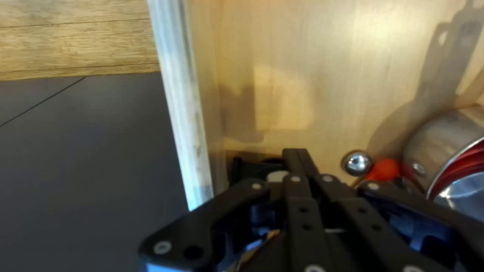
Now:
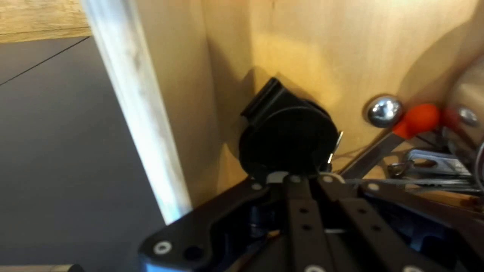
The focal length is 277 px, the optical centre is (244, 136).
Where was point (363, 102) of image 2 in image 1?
[341, 156]
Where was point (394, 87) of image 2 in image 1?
[363, 145]
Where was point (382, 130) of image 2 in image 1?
[356, 178]
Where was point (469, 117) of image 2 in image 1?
[420, 169]
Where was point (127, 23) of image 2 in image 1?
[194, 131]
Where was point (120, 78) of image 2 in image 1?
[183, 161]
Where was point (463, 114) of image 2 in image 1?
[415, 167]
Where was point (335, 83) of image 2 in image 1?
[319, 142]
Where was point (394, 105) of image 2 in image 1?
[364, 159]
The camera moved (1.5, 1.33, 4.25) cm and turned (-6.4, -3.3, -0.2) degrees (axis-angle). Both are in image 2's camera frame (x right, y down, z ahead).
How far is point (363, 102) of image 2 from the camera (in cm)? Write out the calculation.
Match in image 1: (341, 156)
Lens distortion: small
Corrected for the turn = (341, 156) rotated by (6.4, 3.3, 0.2) degrees = (359, 125)
Parallax in y = 125 - 102 = 23 px
Pixels from centre = 125 - 136 = -11 px
Depth = (focal length * move down - pixels from centre * move ahead) / parallax = (277 * 1.33 - (-11) * 4.25) / 23 = (368.41 - (-46.75)) / 23 = 415.16 / 23 = 18.1 cm
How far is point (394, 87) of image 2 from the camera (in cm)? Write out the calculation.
Match in image 1: (363, 145)
Lens distortion: small
Corrected for the turn = (363, 145) rotated by (6.4, 3.3, 0.2) degrees = (383, 114)
Parallax in y = 114 - 87 = 27 px
Pixels from centre = 114 - 136 = -22 px
Depth = (focal length * move down - pixels from centre * move ahead) / parallax = (277 * 1.33 - (-22) * 4.25) / 27 = (368.41 - (-93.5)) / 27 = 461.91 / 27 = 17.1 cm
